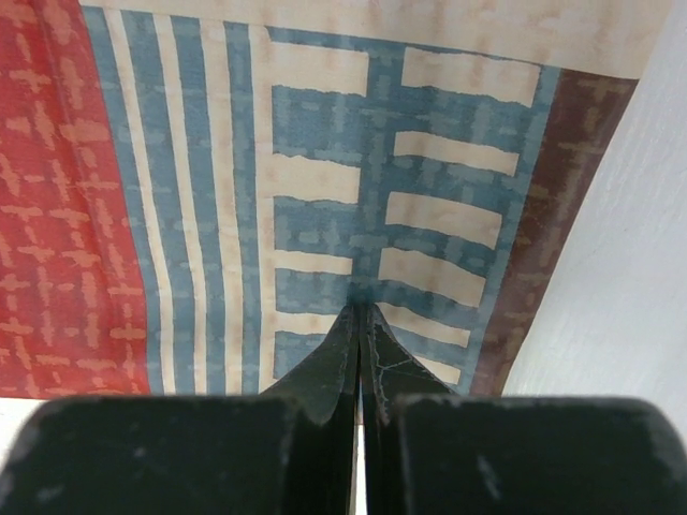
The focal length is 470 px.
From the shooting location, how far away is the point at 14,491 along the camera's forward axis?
31 millimetres

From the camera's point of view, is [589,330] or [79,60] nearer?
[79,60]

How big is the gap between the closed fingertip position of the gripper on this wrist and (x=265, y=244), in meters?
0.037

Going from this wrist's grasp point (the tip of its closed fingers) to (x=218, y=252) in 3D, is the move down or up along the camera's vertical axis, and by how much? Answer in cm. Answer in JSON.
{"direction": "up", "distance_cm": 1.9}

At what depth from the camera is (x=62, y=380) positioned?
6.40 inches

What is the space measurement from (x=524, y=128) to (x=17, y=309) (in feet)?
0.529

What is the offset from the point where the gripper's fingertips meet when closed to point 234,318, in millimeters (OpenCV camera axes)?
(-40, 2, 3)

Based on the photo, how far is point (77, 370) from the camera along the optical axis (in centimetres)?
16.0

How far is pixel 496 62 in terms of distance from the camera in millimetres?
106

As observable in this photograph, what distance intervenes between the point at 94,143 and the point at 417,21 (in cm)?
8.7

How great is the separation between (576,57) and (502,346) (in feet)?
0.282

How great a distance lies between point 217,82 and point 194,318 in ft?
0.248

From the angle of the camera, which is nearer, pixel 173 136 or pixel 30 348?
pixel 173 136

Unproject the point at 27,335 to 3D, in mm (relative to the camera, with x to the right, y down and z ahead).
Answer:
(-104, 26, 156)

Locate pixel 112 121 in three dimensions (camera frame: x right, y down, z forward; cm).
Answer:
(-5.9, -3.4, 12.0)

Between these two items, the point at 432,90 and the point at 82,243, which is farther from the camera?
the point at 82,243

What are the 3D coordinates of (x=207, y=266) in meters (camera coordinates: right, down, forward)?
(-0.041, 0.003, 0.143)

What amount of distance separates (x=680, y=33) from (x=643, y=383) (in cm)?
12.1

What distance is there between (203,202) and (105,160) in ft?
0.088

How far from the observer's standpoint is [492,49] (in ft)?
0.345

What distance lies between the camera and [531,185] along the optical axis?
11.8 centimetres

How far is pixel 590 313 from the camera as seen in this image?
150mm

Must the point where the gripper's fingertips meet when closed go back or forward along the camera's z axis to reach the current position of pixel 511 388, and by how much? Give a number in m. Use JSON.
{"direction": "forward", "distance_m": 0.019}

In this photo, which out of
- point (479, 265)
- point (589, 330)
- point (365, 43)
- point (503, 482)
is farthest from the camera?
point (589, 330)

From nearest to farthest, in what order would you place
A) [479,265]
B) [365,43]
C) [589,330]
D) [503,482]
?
1. [503,482]
2. [365,43]
3. [479,265]
4. [589,330]

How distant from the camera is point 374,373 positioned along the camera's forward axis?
88 mm

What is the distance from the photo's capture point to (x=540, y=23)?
0.331 feet
